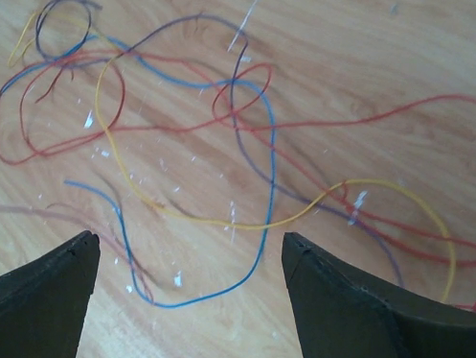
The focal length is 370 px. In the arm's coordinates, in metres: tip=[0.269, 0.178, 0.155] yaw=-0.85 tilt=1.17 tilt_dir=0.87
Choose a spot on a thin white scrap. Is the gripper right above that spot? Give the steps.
Thin white scrap: at (359, 202)
Spot straight below the gripper: (246, 268)
Error right in the image ≈ 0.084 m
Error up in the image ≈ 0.042 m
Image right, in the arm's axes = (cos(yaw), sin(yaw)) = (cos(-0.85), sin(-0.85)) = (0.660, -0.751)
Image up, in the arm's axes = (-sin(yaw), cos(yaw)) = (0.751, 0.660)
Move = error right × image right + error up × image up = 0.084 × (0.660, -0.751) + 0.042 × (0.751, 0.660) = (0.087, -0.035) m
Target = tip + move = (0.269, 0.178) + (0.087, -0.035) = (0.356, 0.143) m
Distance to move = √(0.087² + (-0.035)²) = 0.094 m
Lined up (within 0.02 m)? 0.094 ≥ 0.02, so no
